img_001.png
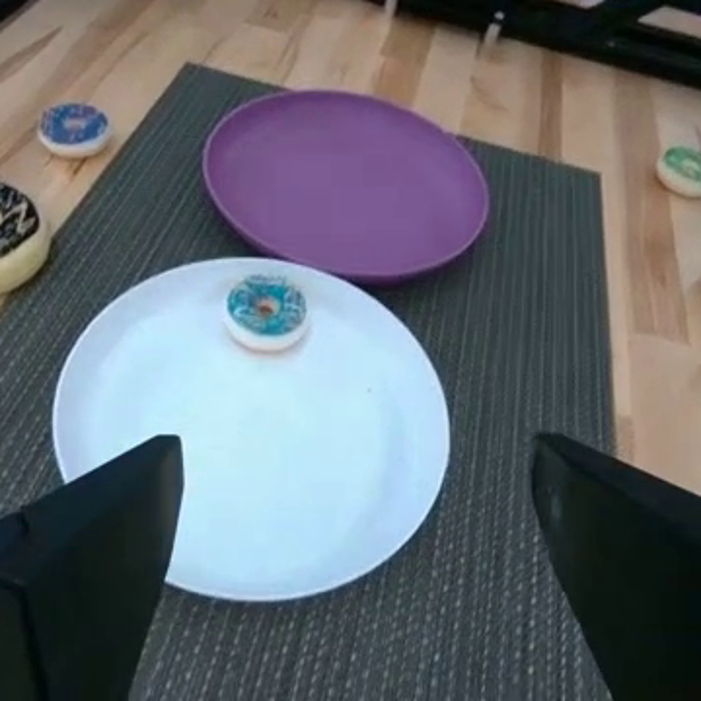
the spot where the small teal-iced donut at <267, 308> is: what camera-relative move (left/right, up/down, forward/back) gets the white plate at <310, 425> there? left 24 mm, up 64 mm, forward 24 mm
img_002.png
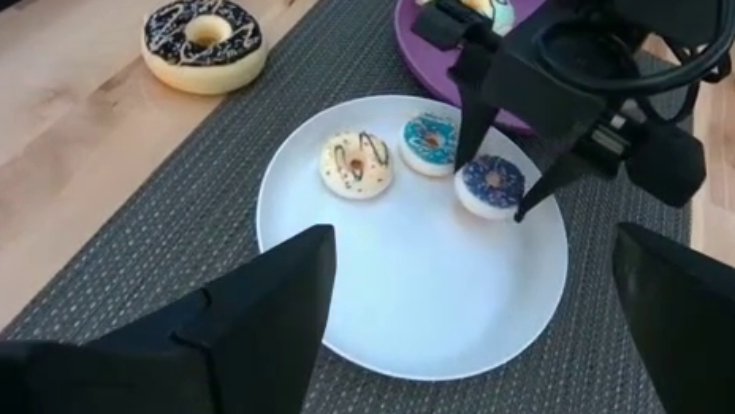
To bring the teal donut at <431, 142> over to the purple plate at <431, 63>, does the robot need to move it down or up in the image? up
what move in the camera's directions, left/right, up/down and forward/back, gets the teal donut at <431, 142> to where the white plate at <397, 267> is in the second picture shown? left 21 mm, down 79 mm, back 45 mm
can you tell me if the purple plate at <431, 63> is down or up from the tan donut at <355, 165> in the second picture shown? up
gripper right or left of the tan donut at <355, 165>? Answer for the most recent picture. right
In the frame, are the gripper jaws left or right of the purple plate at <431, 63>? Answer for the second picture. right
